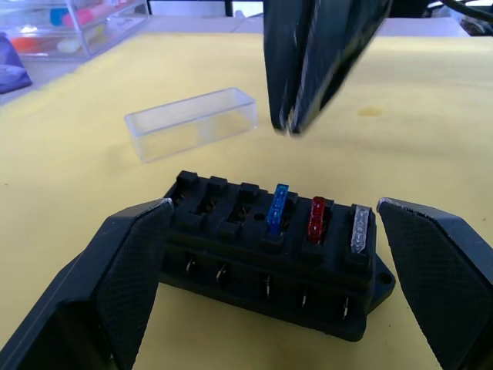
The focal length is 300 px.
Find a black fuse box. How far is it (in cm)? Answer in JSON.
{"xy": [320, 279], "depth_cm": 10.7}
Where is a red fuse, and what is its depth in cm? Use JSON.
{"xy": [316, 225], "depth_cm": 11.3}
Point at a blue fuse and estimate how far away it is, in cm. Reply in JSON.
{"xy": [274, 217], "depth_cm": 11.8}
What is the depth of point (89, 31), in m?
0.46
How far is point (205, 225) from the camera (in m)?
0.12
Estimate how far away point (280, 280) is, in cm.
11.2
